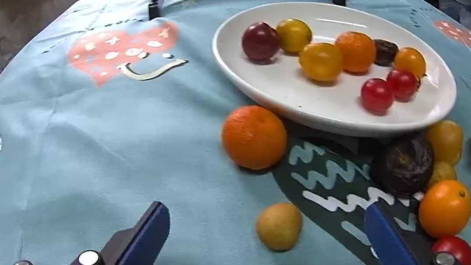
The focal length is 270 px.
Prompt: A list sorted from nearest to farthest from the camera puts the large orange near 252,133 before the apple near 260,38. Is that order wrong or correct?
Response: correct

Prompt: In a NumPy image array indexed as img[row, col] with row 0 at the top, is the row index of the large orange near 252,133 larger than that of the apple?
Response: yes

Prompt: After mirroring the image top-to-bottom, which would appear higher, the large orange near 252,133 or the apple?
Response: the large orange

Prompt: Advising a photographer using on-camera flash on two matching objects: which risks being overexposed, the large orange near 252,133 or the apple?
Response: the large orange

